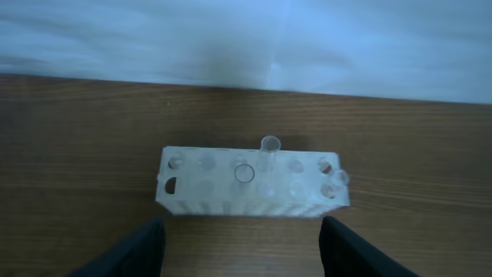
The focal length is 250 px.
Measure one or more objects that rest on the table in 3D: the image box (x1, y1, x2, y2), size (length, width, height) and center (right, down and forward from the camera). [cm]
- white test tube rack: [155, 146, 350, 218]; [18.5, 5.6, 9.5]; [0.6, 5.6, 27.9] cm

